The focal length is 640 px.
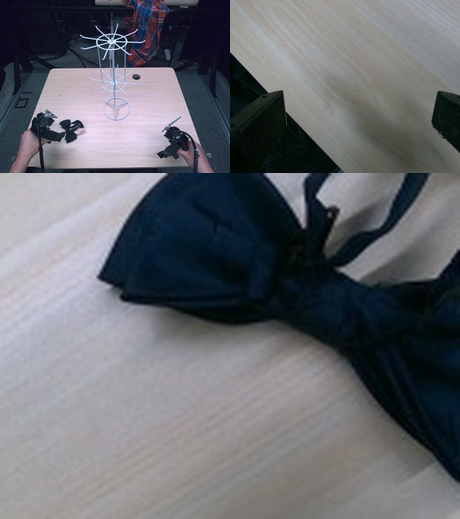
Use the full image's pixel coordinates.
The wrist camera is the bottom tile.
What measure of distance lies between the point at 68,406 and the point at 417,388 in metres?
0.091

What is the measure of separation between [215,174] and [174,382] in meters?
0.058

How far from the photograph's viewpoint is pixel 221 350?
0.564 ft

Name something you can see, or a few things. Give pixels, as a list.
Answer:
- bow tie [359, 303]

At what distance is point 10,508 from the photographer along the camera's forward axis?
0.169m

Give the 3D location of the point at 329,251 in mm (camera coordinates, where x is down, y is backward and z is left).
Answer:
(-26, -175, -27)

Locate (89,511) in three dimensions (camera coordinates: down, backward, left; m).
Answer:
(0.043, -0.167, 0.037)

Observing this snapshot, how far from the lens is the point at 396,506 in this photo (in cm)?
15.9

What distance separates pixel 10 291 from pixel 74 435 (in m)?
0.045

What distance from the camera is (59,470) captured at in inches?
6.68

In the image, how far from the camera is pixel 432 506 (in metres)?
0.158

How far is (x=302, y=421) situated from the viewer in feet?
0.544

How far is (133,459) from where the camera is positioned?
0.168 meters

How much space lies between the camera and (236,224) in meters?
0.171

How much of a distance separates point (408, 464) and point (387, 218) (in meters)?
0.063
